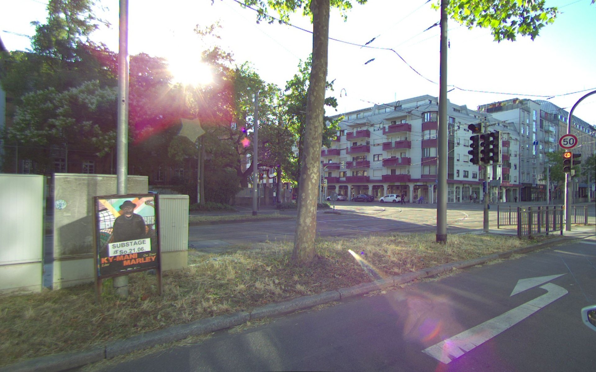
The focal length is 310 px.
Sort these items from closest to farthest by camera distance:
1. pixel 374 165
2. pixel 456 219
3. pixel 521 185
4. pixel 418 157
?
pixel 456 219 → pixel 418 157 → pixel 374 165 → pixel 521 185

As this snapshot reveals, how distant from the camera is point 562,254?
730 centimetres

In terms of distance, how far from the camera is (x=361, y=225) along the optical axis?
1329cm

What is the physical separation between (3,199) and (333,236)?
7180 millimetres

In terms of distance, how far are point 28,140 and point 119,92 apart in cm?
2216

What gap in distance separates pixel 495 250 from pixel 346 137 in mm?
55452

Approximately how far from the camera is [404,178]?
169 feet

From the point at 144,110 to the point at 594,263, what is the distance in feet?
80.4

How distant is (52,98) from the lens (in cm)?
1939

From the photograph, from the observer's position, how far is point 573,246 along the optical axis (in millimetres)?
8345

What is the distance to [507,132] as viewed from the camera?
6808cm

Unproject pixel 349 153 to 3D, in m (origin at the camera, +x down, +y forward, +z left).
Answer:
(-6.73, 61.52, -9.95)

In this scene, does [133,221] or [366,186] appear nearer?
[133,221]

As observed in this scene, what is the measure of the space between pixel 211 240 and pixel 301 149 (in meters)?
5.14

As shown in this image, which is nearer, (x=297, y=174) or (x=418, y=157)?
(x=297, y=174)

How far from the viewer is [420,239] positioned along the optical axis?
801 centimetres

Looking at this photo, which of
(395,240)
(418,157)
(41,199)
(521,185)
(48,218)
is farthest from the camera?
(521,185)

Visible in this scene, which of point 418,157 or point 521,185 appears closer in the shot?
point 418,157

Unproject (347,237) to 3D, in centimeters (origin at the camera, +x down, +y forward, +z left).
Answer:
(134, 854, -132)

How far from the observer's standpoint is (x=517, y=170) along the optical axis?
71.9 metres

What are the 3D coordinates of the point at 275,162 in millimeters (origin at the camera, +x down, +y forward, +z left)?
(-2381, 29075, 2340)

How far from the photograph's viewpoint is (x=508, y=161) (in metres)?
69.0

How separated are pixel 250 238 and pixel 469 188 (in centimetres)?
5900
